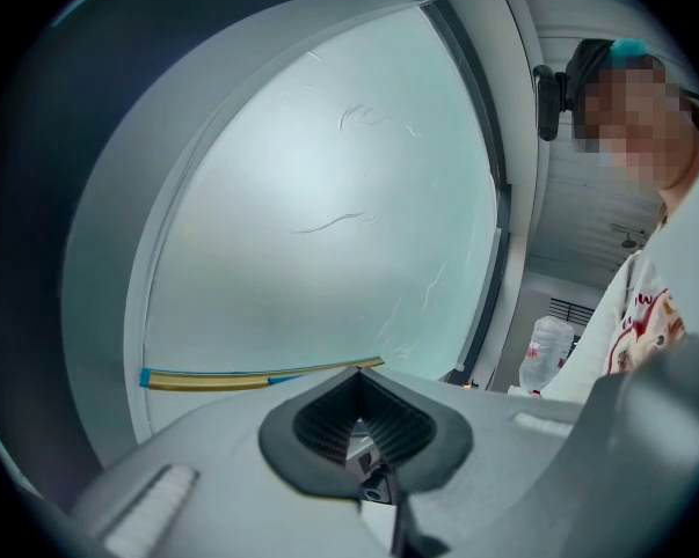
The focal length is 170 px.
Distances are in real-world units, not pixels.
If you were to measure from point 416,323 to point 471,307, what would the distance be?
2.761 ft

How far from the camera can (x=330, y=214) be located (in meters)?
0.19

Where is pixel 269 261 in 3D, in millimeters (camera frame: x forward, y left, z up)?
(161, 77, 17)

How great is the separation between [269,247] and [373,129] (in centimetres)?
21.6

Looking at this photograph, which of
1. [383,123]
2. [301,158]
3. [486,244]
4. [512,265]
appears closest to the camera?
[301,158]

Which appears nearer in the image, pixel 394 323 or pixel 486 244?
pixel 394 323

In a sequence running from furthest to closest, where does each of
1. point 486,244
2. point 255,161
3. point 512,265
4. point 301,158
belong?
point 512,265
point 486,244
point 301,158
point 255,161

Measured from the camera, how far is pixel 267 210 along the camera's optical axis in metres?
0.15

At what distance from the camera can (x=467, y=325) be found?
1081 mm

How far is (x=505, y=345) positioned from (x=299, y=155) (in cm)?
254.7

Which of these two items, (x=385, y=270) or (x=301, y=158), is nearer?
(x=301, y=158)

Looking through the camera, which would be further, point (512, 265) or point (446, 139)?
point (512, 265)

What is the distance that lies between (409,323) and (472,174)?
2.105 ft

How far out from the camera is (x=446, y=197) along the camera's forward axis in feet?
1.29

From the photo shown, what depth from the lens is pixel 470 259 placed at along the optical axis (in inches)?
26.90

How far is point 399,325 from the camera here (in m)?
0.36

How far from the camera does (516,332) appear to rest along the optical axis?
151.5 centimetres

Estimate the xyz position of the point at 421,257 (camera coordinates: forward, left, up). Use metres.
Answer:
(0.356, -0.155, 0.047)

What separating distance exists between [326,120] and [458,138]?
1.699 feet

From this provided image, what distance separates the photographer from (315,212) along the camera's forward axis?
0.18 metres

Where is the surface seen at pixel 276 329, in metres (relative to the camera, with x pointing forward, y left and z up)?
(0.180, 0.080, -0.055)

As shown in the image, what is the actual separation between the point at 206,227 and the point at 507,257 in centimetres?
278.6

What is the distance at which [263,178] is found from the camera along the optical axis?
13.7cm
